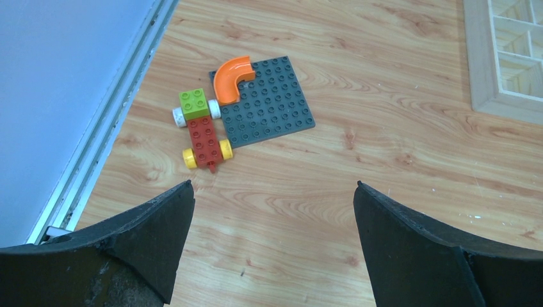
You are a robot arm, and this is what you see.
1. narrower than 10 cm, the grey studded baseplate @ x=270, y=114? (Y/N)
N
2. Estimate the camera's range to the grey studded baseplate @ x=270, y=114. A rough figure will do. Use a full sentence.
The camera is separated from the grey studded baseplate @ x=270, y=114 by 16 in.
